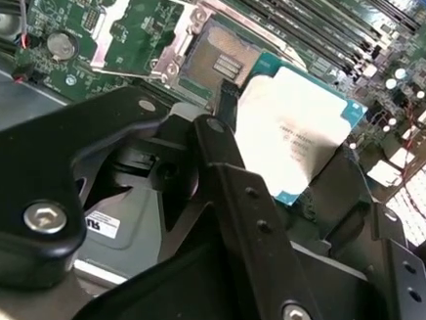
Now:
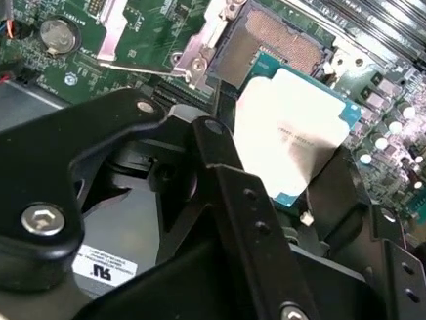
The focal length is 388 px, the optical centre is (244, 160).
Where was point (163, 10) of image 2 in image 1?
[143, 26]
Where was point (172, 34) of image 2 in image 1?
[151, 45]
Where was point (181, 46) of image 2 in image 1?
[157, 54]
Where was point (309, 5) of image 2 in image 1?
[257, 23]
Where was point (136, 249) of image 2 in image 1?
[119, 210]
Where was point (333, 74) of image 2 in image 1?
hidden
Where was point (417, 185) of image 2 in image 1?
hidden
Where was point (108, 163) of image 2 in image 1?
on the gripper
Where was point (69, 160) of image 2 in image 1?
on the gripper
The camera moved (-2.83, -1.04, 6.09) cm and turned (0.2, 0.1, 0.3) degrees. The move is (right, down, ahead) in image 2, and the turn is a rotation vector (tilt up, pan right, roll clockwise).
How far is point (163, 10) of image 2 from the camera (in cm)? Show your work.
Match in image 1: (143, 26)
Lens distortion: small
With the camera's turn undone = (143, 26) rotated by (-0.2, -0.1, -0.3) degrees = (142, 28)
Shift in x = 142 - 163 = -21 px
Pixels from centre = 142 - 244 = -102 px
Depth = (focal length · move right - pixels from centre · move ahead) / shift = (388 · (-2.83) - (-102) · 6.09) / (-21) = (-1098.04 - (-621.18)) / (-21) = -476.86 / (-21) = 22.7 cm
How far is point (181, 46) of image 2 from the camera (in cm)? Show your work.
Match in image 1: (157, 54)
Lens distortion: small
With the camera's turn undone = (157, 54) rotated by (-0.2, -0.1, -0.3) degrees = (156, 56)
Shift in x = 156 - 181 = -25 px
Pixels from centre = 156 - 244 = -88 px
Depth = (focal length · move right - pixels from centre · move ahead) / shift = (388 · (-2.83) - (-88) · 6.09) / (-25) = (-1098.04 - (-535.92)) / (-25) = -562.12 / (-25) = 22.5 cm
